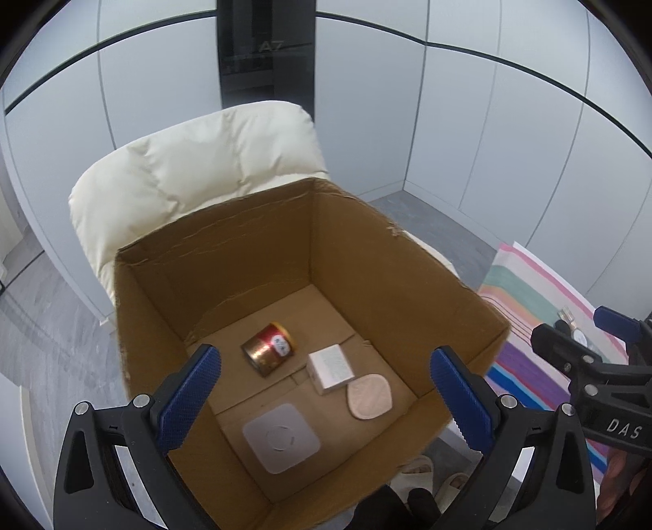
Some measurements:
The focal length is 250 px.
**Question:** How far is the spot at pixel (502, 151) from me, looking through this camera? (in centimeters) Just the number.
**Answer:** 91.6

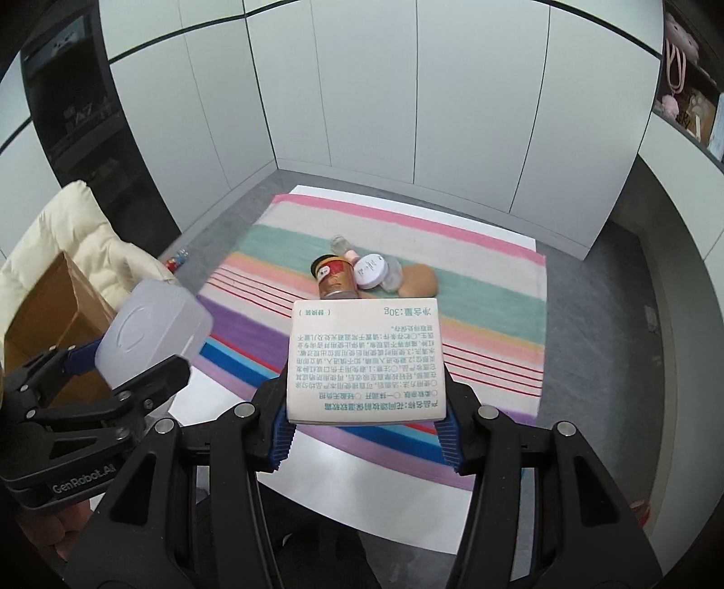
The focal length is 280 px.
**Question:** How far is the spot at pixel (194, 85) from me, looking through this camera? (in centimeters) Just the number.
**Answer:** 84.8

